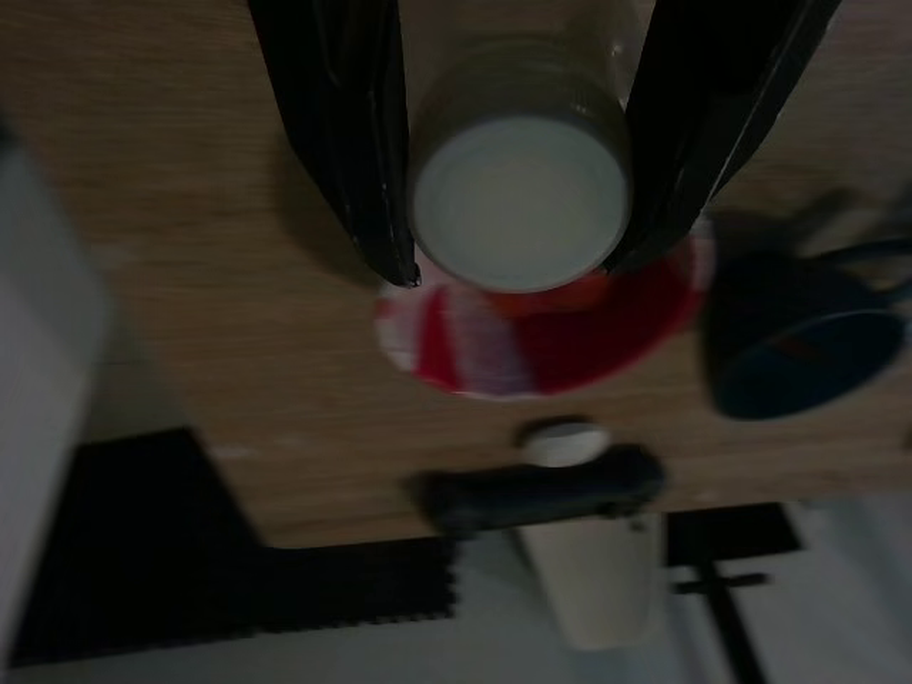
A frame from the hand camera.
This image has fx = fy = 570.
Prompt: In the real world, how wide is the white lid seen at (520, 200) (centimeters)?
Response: 3.2

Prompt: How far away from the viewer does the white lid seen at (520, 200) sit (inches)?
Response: 3.3

